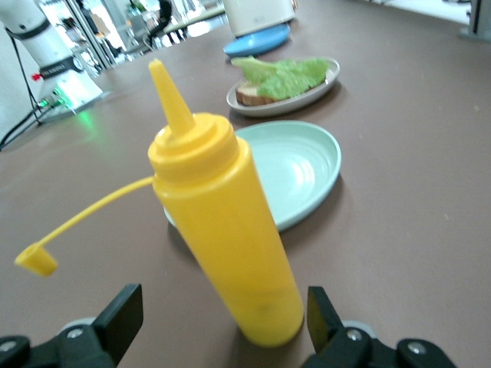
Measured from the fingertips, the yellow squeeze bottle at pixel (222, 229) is 5.4 cm away.
